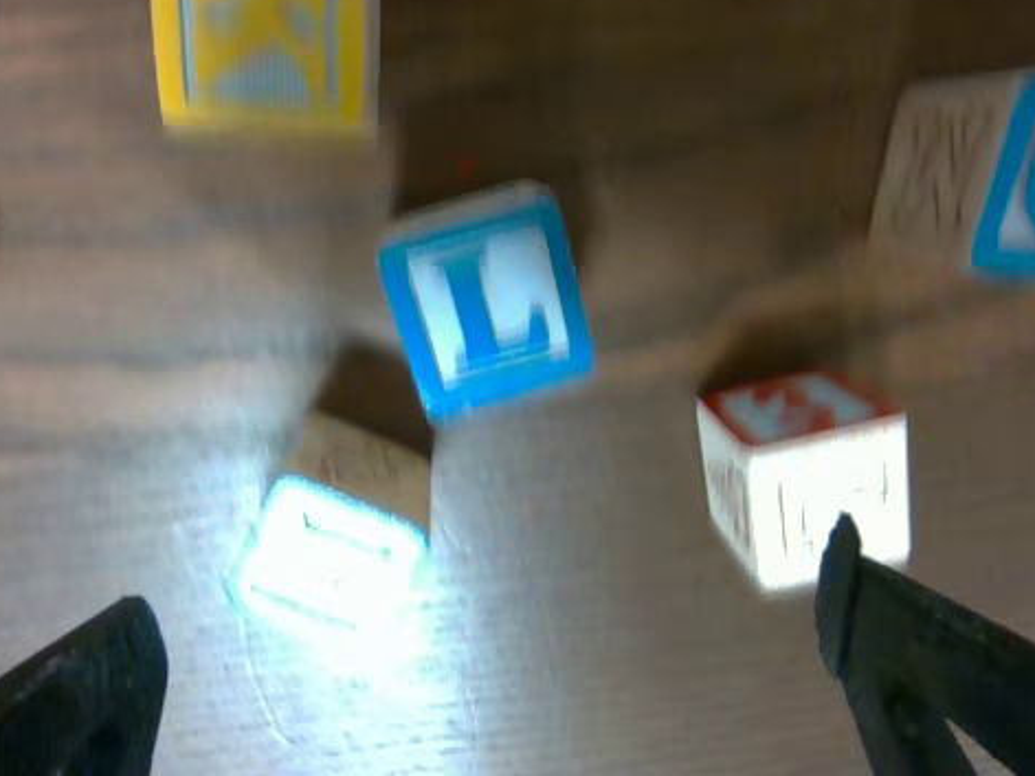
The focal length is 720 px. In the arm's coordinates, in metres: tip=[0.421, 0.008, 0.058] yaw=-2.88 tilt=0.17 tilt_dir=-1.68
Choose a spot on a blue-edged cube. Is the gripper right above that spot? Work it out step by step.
Blue-edged cube: at (335, 555)
Going straight down, the gripper lands at: (455, 457)
Gap right in the picture: about -0.022 m
Gap up in the picture: about -0.006 m
Picture right, in the arm's axes = (cos(yaw), sin(yaw)) = (cos(-2.88), sin(-2.88)) = (-0.966, -0.259)
Picture up, in the arm's axes = (-sin(yaw), cos(yaw)) = (0.259, -0.966)
Move = gap right * picture right + gap up * picture up = -0.022 * (-0.966, -0.259) + (-0.006) * (0.259, -0.966) = (0.020, 0.011) m
Target = tip + move = (0.421, 0.008) + (0.020, 0.011) = (0.441, 0.019) m
Distance to move = sqrt(0.020^2 + 0.011^2) = 0.023 m
Lined up (within 0.02 m)? 0.023 >= 0.02, so no
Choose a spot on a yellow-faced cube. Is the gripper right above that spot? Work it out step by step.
Yellow-faced cube: at (266, 47)
Going straight down, the gripper lands at: (455, 457)
Gap right in the picture: about -0.028 m
Gap up in the picture: about 0.078 m
Picture right, in the arm's axes = (cos(yaw), sin(yaw)) = (cos(-2.88), sin(-2.88)) = (-0.966, -0.259)
Picture up, in the arm's axes = (-sin(yaw), cos(yaw)) = (0.259, -0.966)
Move = gap right * picture right + gap up * picture up = -0.028 * (-0.966, -0.259) + 0.078 * (0.259, -0.966) = (0.047, -0.068) m
Target = tip + move = (0.421, 0.008) + (0.047, -0.068) = (0.468, -0.060) m
Distance to move = sqrt(0.047^2 + (-0.068)^2) = 0.083 m
Lined up (within 0.02 m)? 0.083 >= 0.02, so no
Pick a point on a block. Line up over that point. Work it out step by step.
Block: at (475, 256)
Going straight down, the gripper lands at: (455, 457)
Gap right in the picture: about 0.002 m
Gap up in the picture: about 0.047 m
Picture right, in the arm's axes = (cos(yaw), sin(yaw)) = (cos(-2.88), sin(-2.88)) = (-0.966, -0.259)
Picture up, in the arm's axes = (-sin(yaw), cos(yaw)) = (0.259, -0.966)
Move = gap right * picture right + gap up * picture up = 0.002 * (-0.966, -0.259) + 0.047 * (0.259, -0.966) = (0.010, -0.046) m
Target = tip + move = (0.421, 0.008) + (0.010, -0.046) = (0.431, -0.038) m
Distance to move = sqrt(0.010^2 + (-0.046)^2) = 0.047 m
Lined up to begin with (within 0.02 m)? 0.047 >= 0.02, so no
